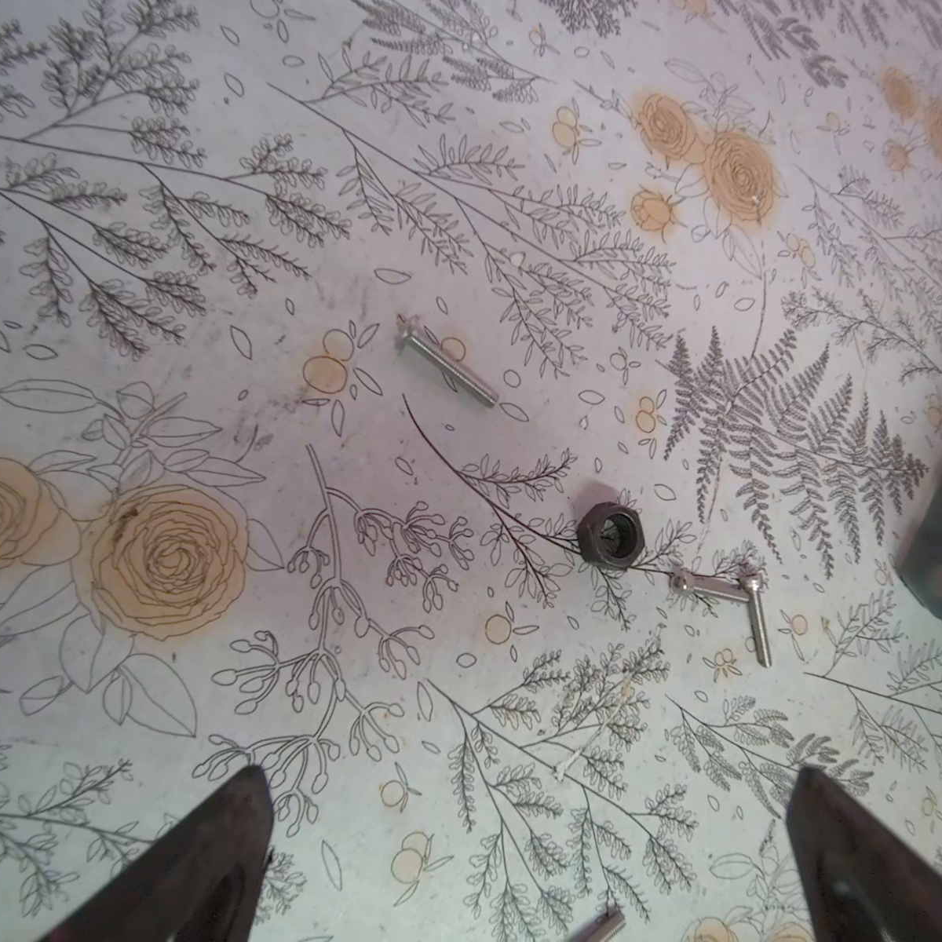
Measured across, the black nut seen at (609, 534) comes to 25 millimeters.
